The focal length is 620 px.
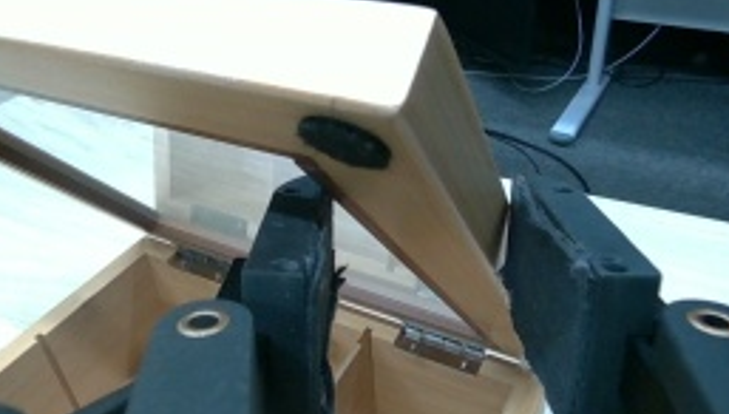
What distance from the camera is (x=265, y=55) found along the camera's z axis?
0.07 metres

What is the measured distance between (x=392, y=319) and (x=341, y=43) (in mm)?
228

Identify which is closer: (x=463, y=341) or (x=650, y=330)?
(x=650, y=330)

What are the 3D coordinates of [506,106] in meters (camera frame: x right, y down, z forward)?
(0.465, -0.331, 2.007)

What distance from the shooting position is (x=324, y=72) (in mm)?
65

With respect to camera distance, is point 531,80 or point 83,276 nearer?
point 83,276

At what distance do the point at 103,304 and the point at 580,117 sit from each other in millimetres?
1735

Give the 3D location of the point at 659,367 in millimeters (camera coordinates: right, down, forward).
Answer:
(33, 18, 68)

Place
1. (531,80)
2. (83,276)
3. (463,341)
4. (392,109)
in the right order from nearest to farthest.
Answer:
(392,109), (463,341), (83,276), (531,80)

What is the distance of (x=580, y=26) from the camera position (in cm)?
205.8

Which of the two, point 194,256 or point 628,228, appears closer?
point 194,256

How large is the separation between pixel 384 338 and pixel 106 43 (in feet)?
0.73

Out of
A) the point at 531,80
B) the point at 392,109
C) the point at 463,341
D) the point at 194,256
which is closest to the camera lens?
the point at 392,109

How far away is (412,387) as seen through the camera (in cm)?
28.8

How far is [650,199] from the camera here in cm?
156.5

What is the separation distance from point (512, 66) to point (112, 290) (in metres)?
1.89

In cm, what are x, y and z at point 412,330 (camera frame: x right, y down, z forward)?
(2.2, 5.5, 28.0)

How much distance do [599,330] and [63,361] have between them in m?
0.29

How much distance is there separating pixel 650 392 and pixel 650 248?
15.69 inches

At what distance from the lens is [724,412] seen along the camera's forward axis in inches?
2.19

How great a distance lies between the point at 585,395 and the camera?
0.252 feet

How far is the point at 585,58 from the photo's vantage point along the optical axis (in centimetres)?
215.3

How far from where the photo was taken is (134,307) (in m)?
0.33
